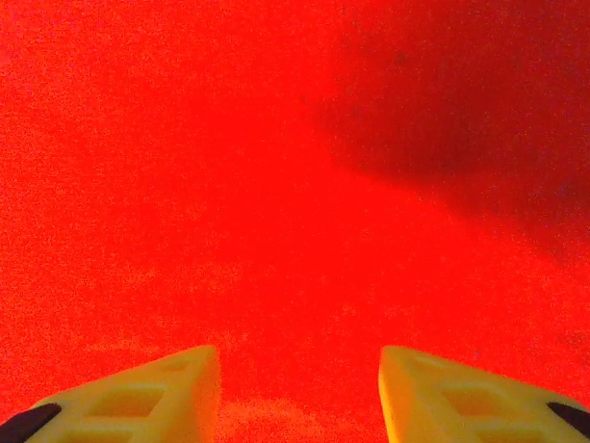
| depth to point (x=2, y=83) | 22 cm |
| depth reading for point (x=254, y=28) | 16 cm |
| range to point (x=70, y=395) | 7 cm |
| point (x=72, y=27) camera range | 19 cm |
